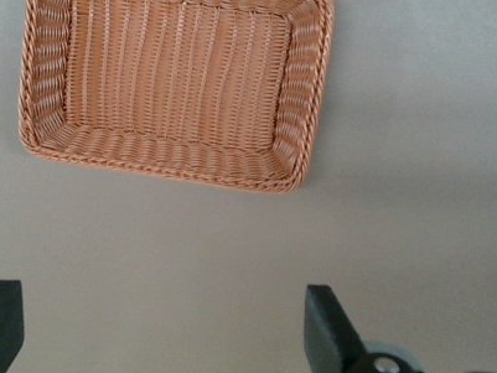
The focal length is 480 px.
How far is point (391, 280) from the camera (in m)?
0.65
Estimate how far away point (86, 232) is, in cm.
65.0
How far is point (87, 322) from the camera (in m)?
0.67
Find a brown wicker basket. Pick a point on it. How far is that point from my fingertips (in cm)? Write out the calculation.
Where the fingertips would meet: pixel (164, 310), depth ≈ 16.4 cm
Brown wicker basket: pixel (170, 68), depth ≈ 60.6 cm
Forward = object depth − fingertip depth = 60.6 − 16.4 = 44.2 cm
Right of the fingertips ≈ -2.0 cm
Down from the fingertips ≈ -13.8 cm
Total distance = √(forward² + right² + down²) = √(44.2² + (-2.0)² + (-13.8)²) = 46.3 cm
